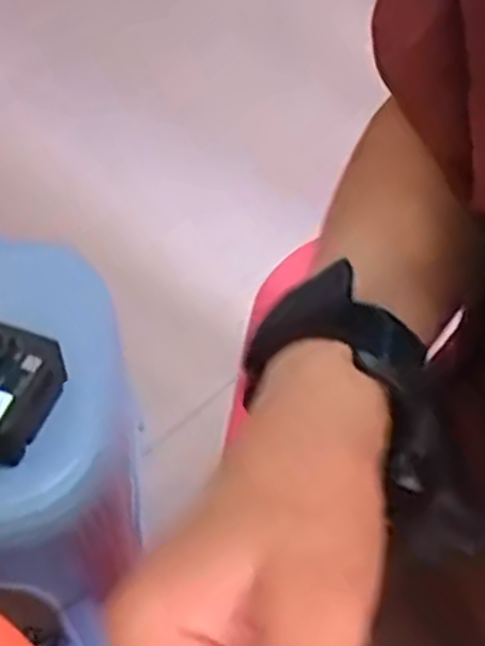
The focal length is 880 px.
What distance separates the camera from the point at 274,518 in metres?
0.229

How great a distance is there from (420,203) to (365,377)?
0.105 meters

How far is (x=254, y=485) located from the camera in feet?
0.792

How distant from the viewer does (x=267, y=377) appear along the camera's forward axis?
27.9 cm

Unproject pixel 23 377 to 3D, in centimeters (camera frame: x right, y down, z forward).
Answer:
(-14.1, 3.5, 56.1)

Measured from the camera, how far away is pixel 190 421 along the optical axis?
94.8cm

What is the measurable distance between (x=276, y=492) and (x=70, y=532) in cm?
38.8

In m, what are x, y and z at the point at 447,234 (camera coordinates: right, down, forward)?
(0.080, -0.035, 0.350)

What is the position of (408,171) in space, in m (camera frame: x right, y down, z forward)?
(0.066, -0.060, 0.354)

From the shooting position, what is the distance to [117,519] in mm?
619

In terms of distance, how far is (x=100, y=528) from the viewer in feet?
2.021

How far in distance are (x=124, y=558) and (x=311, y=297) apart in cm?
38.9

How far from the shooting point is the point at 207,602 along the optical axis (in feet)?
0.735

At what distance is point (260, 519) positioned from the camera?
231 mm

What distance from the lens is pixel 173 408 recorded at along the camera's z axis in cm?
97.4
